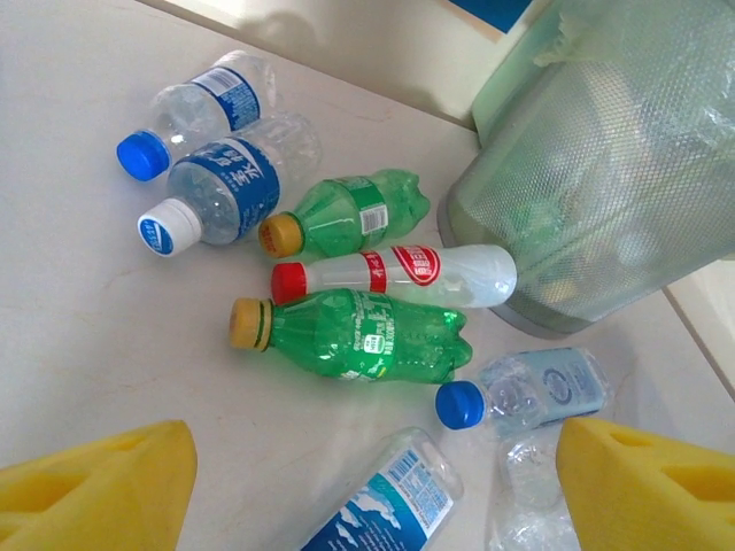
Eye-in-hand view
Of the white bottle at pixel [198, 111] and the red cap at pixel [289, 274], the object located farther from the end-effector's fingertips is the white bottle.
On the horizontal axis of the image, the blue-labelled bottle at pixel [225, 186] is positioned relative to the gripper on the left.
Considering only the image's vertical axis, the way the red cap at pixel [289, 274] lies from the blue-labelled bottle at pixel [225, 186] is down.
